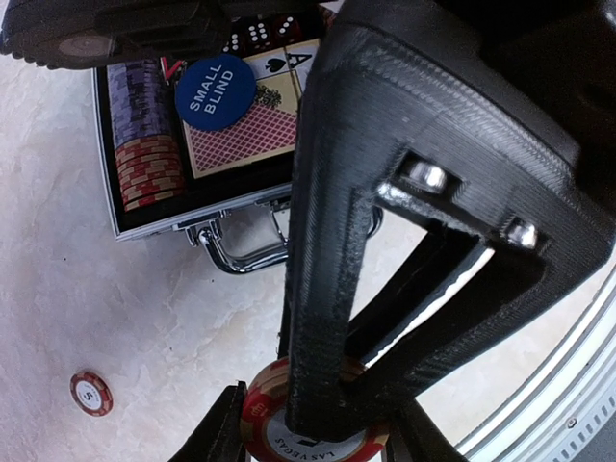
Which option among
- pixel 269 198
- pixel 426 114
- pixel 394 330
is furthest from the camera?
pixel 269 198

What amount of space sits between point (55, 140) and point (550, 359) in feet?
1.394

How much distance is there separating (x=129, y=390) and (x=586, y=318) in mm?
361

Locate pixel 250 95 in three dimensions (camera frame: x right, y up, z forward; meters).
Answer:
(-0.032, 0.075, 0.177)

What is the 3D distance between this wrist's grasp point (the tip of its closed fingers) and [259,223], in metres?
0.131

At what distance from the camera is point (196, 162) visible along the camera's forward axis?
184 mm

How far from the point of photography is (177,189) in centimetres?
17.6

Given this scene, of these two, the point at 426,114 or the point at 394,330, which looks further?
the point at 394,330

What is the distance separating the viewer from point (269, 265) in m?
0.201

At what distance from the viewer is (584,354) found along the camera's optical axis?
201 mm

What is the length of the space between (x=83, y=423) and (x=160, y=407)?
93 mm

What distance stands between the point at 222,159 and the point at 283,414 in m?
0.143

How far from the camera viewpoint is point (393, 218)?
0.670ft

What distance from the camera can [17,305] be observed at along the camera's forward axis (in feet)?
0.714

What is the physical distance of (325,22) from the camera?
0.175 m

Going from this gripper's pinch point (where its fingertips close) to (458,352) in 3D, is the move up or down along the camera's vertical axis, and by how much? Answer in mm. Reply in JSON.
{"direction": "up", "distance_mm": 28}

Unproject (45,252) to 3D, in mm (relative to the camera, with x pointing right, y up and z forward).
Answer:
(-211, -17, 215)

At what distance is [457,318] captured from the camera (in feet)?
0.186

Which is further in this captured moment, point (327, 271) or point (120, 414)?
point (120, 414)

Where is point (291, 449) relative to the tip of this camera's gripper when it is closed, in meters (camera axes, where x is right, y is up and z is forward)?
(-0.006, -0.007, -0.016)

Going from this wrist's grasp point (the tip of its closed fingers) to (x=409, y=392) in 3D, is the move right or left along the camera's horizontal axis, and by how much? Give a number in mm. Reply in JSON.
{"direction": "right", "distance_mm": 20}

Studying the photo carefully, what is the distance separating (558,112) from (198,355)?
230 mm

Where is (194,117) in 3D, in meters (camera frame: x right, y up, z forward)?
(-0.065, 0.064, 0.179)

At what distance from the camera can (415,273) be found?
8.6 cm

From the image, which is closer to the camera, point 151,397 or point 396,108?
point 396,108

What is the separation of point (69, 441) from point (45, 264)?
0.558 ft

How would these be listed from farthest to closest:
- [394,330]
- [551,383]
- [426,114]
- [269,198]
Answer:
[551,383] → [269,198] → [394,330] → [426,114]
